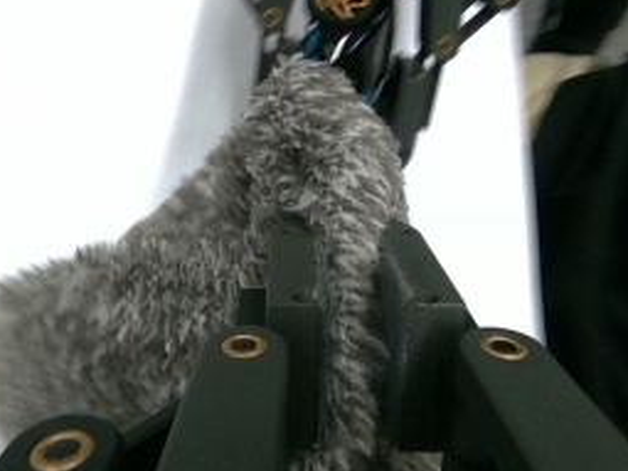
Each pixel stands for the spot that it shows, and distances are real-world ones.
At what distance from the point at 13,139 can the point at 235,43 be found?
0.10 metres

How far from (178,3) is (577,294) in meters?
0.24

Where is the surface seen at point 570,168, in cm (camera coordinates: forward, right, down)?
(31.3, 14.8, -3.9)

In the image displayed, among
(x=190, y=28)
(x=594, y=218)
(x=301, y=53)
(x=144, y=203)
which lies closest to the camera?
(x=301, y=53)

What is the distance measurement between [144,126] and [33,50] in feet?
0.20

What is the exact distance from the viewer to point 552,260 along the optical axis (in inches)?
11.20

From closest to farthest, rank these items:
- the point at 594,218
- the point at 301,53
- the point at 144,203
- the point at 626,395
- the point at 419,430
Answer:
the point at 419,430 → the point at 301,53 → the point at 144,203 → the point at 626,395 → the point at 594,218

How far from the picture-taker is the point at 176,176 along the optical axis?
210 mm

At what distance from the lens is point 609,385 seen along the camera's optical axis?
0.26 m

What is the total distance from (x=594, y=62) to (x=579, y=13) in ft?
0.39

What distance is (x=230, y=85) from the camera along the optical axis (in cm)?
22.6

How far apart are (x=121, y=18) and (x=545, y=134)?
0.833 ft

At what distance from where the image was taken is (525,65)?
37.0 centimetres

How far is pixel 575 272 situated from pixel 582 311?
20 mm

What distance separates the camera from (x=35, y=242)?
197 mm

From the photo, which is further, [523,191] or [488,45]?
[488,45]

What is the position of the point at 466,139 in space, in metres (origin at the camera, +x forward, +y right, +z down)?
(0.228, 0.064, -0.041)

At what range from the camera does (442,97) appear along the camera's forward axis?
233mm

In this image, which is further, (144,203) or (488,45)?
(488,45)

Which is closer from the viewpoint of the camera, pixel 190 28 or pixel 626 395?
pixel 190 28

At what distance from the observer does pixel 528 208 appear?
0.22 m

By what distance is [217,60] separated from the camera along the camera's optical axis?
0.23m

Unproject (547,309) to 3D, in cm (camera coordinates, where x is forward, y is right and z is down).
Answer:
(27.9, 12.0, 3.8)
